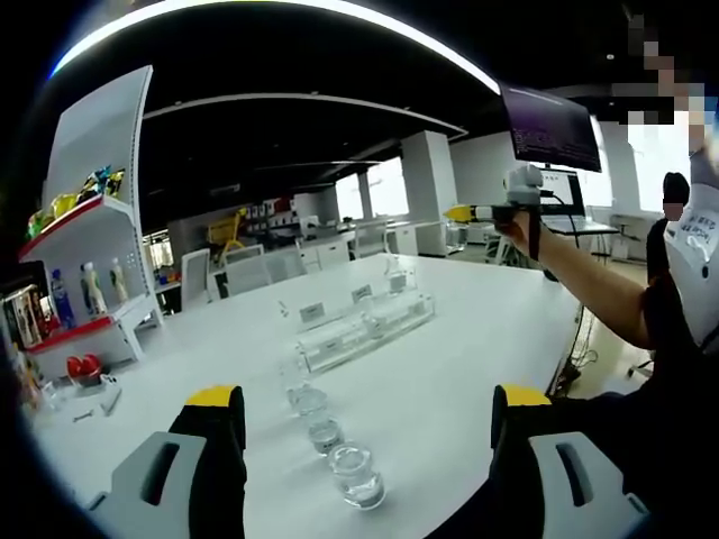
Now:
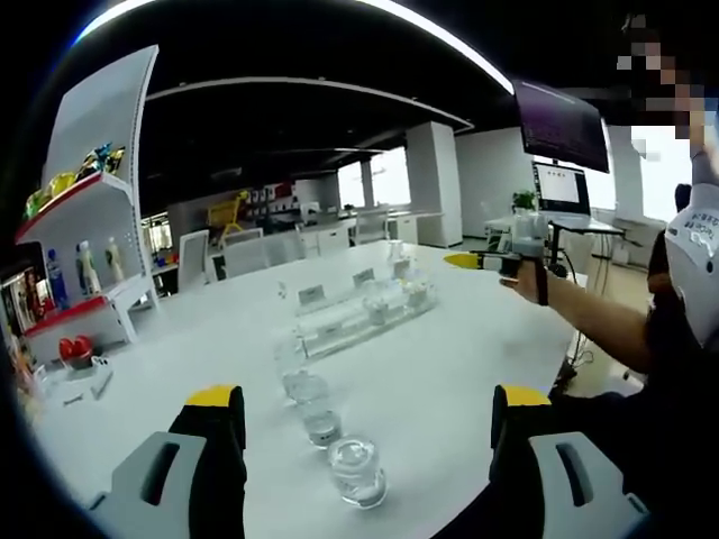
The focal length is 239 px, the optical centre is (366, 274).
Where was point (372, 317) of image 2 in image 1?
[371, 331]
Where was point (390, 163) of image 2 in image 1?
[386, 174]
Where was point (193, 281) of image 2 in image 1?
[196, 299]
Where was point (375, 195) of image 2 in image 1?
[373, 207]
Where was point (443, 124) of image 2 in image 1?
[437, 132]
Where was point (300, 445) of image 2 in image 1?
[304, 453]
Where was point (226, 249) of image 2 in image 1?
[227, 267]
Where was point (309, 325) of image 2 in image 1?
[311, 341]
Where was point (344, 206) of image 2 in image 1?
[343, 218]
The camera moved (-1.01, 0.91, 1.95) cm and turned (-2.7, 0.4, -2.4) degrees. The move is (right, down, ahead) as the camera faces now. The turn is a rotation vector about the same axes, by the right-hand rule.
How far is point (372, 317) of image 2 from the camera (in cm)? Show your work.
Same point in image 1: (371, 331)
Lens distortion: small
Without the rotation = (371, 331) rotated by (2.7, -0.4, 2.4) degrees = (367, 319)
Disparity in x = 367 - 372 = -5 px, too small to triangulate
Depth by eye ~ 47.5 cm
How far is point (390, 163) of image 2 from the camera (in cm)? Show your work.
Same point in image 1: (386, 174)
Lens distortion: too large to triangulate
Depth by eye ~ 523.9 cm
